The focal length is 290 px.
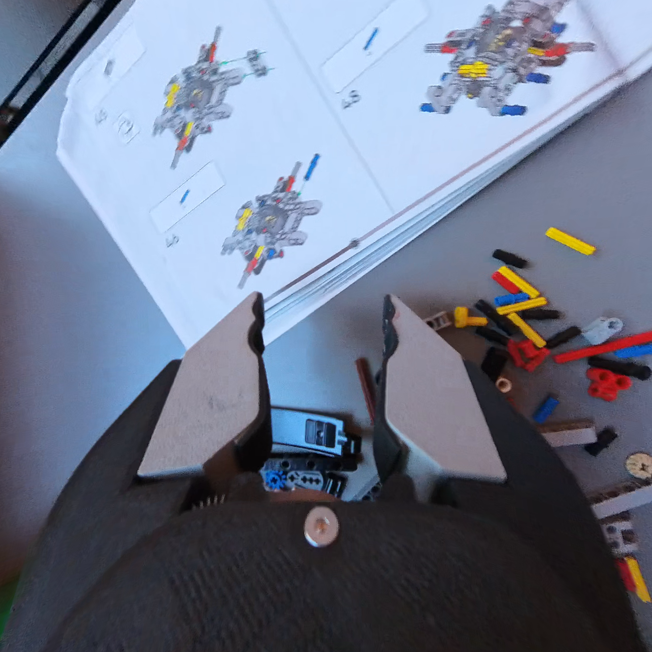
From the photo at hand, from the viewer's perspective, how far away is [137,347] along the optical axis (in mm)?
199

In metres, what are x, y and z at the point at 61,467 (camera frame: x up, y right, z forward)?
(-0.105, -0.196, 0.217)

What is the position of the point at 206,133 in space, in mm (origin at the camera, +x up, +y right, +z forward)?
(118, -72, 176)

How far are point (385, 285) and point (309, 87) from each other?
0.389 ft

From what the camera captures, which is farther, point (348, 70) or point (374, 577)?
point (348, 70)

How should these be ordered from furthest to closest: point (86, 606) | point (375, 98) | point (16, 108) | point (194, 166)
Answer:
1. point (16, 108)
2. point (194, 166)
3. point (375, 98)
4. point (86, 606)

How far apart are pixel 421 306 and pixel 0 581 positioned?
38.8 cm

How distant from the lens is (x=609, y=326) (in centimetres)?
14.8

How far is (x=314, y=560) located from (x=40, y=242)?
27.2 cm

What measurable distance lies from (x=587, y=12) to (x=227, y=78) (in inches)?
7.20

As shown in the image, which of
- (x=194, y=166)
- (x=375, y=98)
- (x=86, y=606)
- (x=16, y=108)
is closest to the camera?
(x=86, y=606)

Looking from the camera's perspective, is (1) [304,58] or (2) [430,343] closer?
(2) [430,343]

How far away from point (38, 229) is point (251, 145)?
0.165 meters

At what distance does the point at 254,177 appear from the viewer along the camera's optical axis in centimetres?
17.4

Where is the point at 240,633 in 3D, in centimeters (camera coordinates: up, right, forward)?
(-4.1, -1.1, 4.0)

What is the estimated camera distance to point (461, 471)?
62mm

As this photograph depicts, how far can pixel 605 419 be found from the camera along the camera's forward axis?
15.7 centimetres

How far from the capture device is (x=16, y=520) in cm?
22.7

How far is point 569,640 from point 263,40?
24.6 cm

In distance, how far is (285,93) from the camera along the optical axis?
16.5cm

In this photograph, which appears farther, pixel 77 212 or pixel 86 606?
pixel 77 212

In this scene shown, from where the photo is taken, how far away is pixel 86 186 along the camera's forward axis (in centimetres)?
19.5

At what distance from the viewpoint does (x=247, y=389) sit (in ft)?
0.266
